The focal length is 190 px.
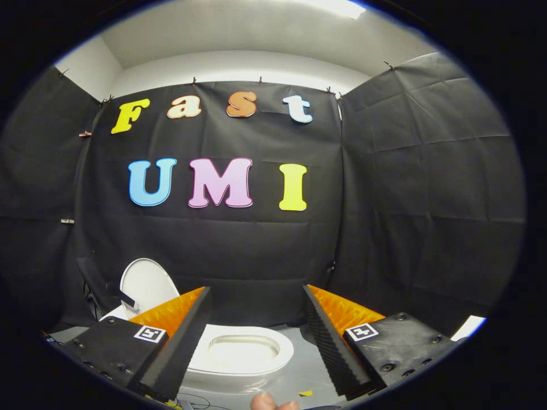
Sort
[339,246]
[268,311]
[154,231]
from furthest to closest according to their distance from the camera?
[339,246], [268,311], [154,231]

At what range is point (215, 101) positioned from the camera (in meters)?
1.026

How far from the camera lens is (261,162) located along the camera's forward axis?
3.415 feet

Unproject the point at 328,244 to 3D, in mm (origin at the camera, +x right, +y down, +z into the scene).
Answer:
(342, 271, 1094)

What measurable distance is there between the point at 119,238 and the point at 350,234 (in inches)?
55.26

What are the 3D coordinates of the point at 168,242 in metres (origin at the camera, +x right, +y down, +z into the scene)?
(-0.574, 0.235, 0.889)

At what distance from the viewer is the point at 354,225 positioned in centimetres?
103.8

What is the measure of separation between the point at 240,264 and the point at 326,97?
58.17 inches

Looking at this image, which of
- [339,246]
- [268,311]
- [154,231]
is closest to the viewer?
[154,231]

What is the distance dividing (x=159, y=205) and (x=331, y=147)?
113.5 cm

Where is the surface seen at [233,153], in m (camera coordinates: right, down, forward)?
(-0.225, -0.340, 1.014)

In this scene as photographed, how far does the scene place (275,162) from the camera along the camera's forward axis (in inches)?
41.63

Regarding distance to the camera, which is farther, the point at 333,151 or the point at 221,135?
the point at 333,151

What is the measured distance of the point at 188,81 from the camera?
3.318 feet

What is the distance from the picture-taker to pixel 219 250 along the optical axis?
3.093 feet

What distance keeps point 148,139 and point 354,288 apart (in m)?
1.640

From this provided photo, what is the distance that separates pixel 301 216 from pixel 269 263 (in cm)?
35.9

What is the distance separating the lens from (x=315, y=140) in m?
1.130

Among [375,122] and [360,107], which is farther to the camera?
[360,107]

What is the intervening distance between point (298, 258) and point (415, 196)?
752 millimetres

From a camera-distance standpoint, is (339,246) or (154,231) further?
(339,246)

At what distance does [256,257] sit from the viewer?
3.214 ft

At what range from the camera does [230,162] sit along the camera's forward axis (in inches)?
39.52
